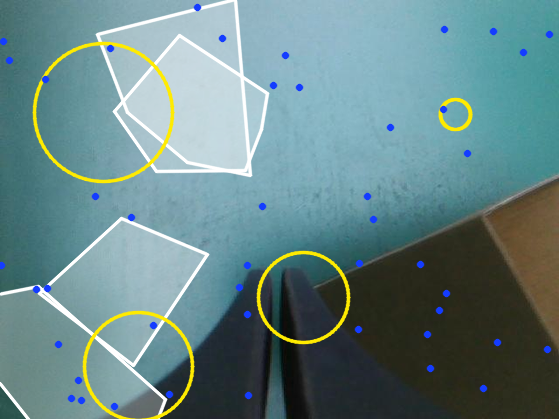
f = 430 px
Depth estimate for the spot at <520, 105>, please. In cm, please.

55.1 centimetres

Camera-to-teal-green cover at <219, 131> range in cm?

35.1 centimetres

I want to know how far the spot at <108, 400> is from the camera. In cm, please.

26.7 centimetres

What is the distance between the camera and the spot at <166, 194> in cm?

31.7 centimetres

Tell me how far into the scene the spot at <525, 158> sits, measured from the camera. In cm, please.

52.7 centimetres

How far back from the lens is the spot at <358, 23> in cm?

46.0 centimetres

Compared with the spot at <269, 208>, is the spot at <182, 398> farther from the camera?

no

